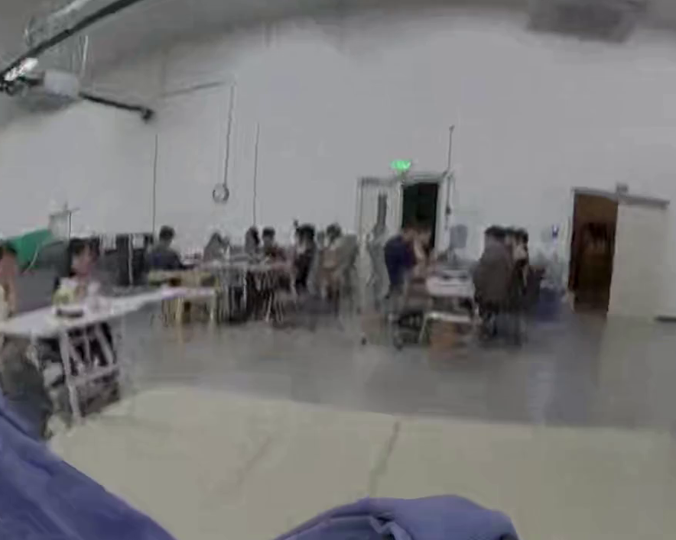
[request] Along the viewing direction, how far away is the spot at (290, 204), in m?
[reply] approx. 7.871 metres
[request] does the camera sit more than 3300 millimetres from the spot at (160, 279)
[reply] yes
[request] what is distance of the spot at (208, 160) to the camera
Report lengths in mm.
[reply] approx. 8371 millimetres
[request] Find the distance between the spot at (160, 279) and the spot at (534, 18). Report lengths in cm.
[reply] approx. 512.4 centimetres
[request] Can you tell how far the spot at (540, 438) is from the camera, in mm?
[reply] approx. 1118 millimetres
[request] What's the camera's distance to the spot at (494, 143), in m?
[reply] approx. 6.677 metres
